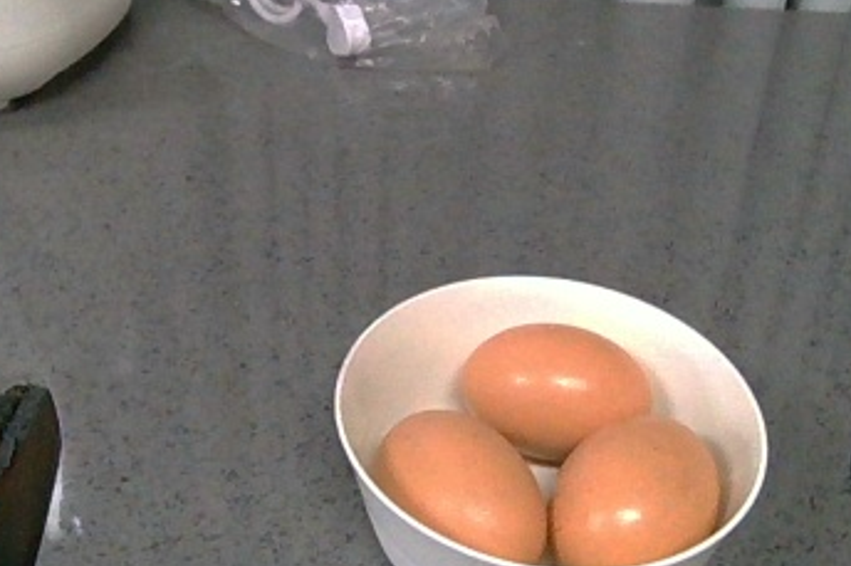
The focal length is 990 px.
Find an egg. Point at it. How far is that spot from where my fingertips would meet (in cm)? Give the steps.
Where the fingertips would meet: pixel (438, 424), depth ≈ 10.0 cm
Egg: pixel (444, 463), depth ≈ 25.8 cm
Ahead = object depth - fingertip depth = 25.8 - 10.0 = 15.8 cm
Right of the fingertips ≈ 1.4 cm
Down from the fingertips ≈ 4.6 cm
Total distance = √(ahead² + right² + down²) = √(15.8² + 1.4² + 4.6²) = 16.5 cm
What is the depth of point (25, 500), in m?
0.09
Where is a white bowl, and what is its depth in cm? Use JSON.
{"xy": [399, 369], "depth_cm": 30.0}
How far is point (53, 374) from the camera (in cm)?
34.8
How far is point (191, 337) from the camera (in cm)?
36.6
